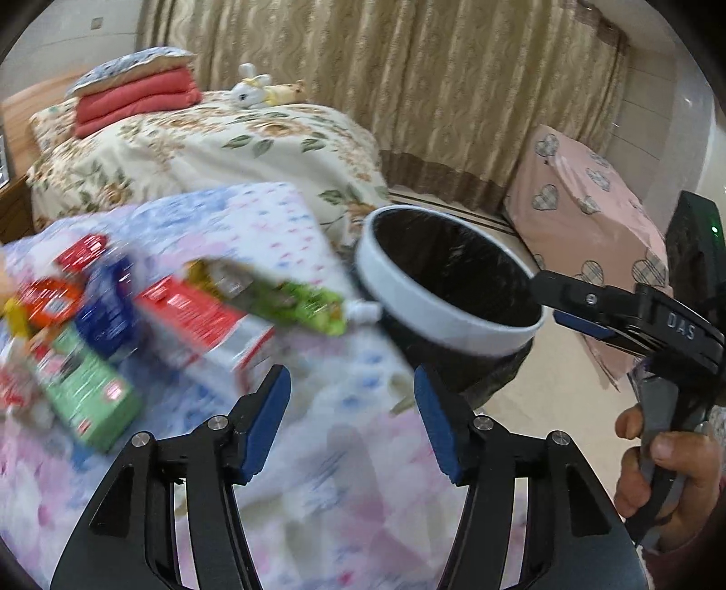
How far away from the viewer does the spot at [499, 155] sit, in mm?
1530 millimetres
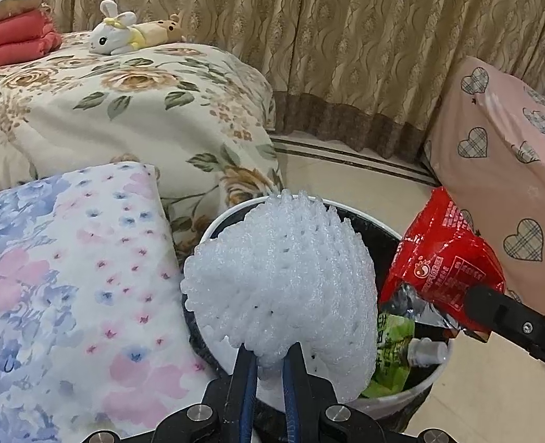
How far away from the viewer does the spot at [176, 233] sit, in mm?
684 millimetres
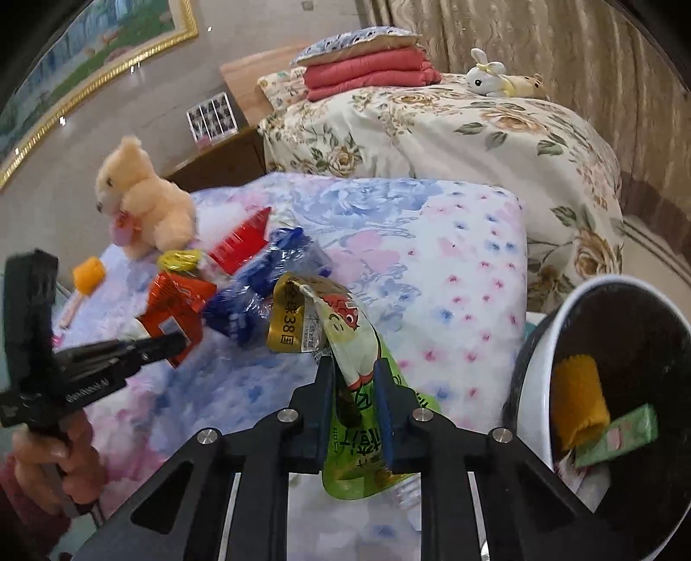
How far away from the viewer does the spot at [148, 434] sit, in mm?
145 millimetres
